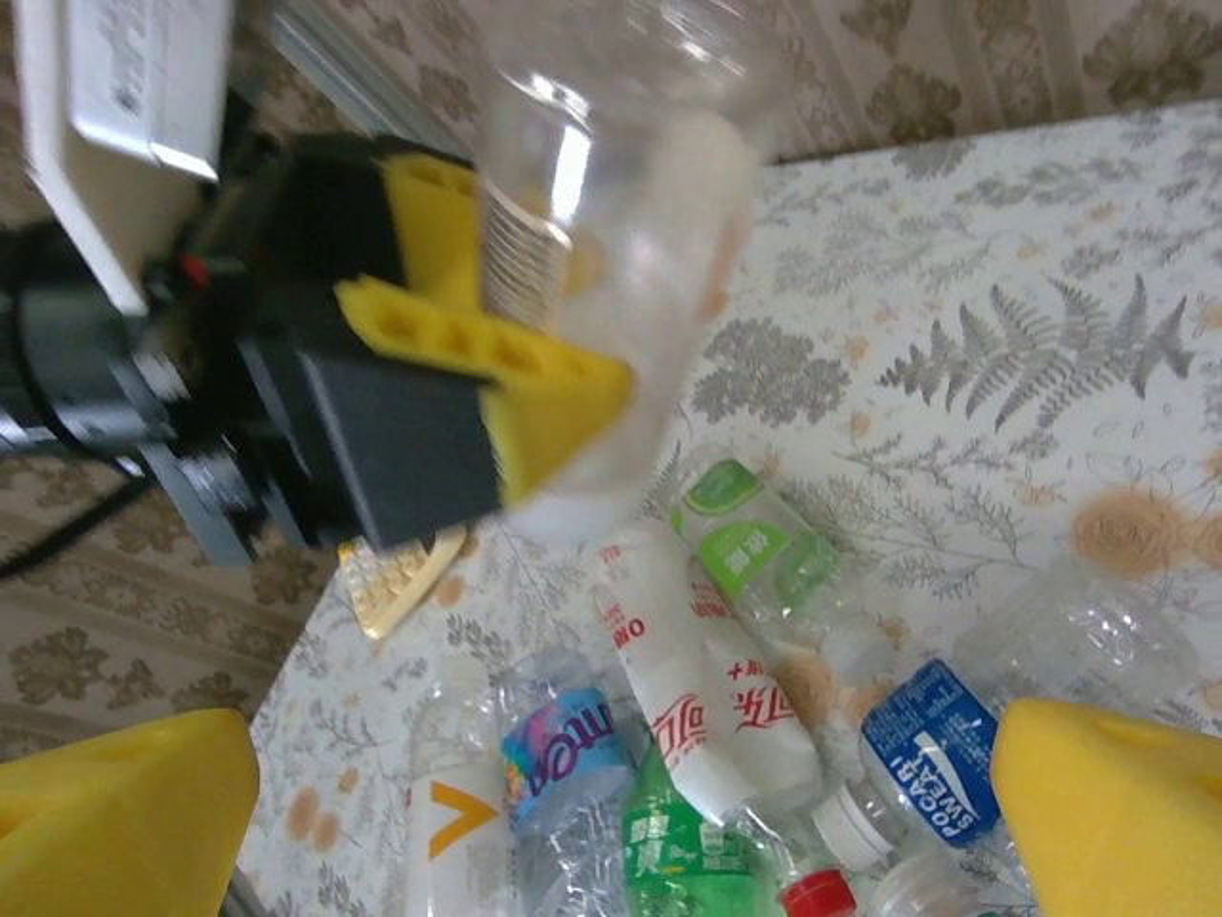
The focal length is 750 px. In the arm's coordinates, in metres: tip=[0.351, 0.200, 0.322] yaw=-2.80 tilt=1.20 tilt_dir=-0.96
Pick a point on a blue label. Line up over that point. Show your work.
Blue label: pixel (930, 734)
Spot straight below the gripper: below the picture
Offset right in the picture: about -0.017 m
Offset up in the picture: about 0.065 m
Picture right, in the arm's axes = (cos(yaw), sin(yaw)) = (cos(-2.80), sin(-2.80)) = (-0.942, -0.335)
Picture up, in the arm's axes = (-sin(yaw), cos(yaw)) = (0.335, -0.942)
Move = offset right * picture right + offset up * picture up = -0.017 * (-0.942, -0.335) + 0.065 * (0.335, -0.942) = (0.038, -0.056) m
Goal = tip + move = (0.351, 0.200) + (0.038, -0.056) = (0.389, 0.144) m
Length of the move = sqrt(0.038^2 + (-0.056)^2) = 0.068 m
Lined up to begin with (within 0.02 m)? 0.068 >= 0.02, so no
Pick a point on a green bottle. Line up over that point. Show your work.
Green bottle: pixel (690, 868)
Spot straight below the gripper: below the picture
Offset right in the picture: about -0.138 m
Offset up in the picture: about 0.034 m
Picture right, in the arm's axes = (cos(yaw), sin(yaw)) = (cos(-2.80), sin(-2.80)) = (-0.942, -0.335)
Picture up, in the arm's axes = (-sin(yaw), cos(yaw)) = (0.335, -0.942)
Move = offset right * picture right + offset up * picture up = -0.138 * (-0.942, -0.335) + 0.034 * (0.335, -0.942) = (0.141, 0.014) m
Goal = tip + move = (0.351, 0.200) + (0.141, 0.014) = (0.492, 0.214) m
Length of the move = sqrt(0.141^2 + 0.014^2) = 0.142 m
Lined up to begin with (within 0.02 m)? 0.142 >= 0.02, so no
